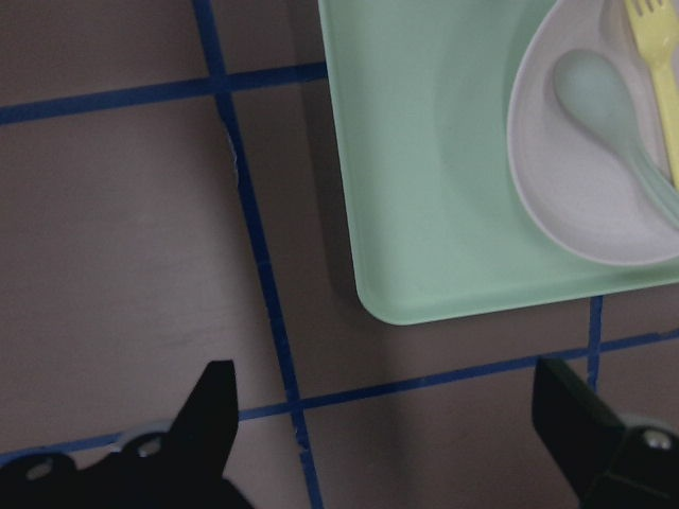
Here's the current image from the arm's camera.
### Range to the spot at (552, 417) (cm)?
13.1 cm

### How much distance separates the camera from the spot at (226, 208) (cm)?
31.5 cm

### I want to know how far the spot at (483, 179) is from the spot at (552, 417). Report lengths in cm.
22.0 cm

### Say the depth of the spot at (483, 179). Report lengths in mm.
328 mm

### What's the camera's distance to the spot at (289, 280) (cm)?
33.7 cm

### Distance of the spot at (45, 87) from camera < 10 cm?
nope

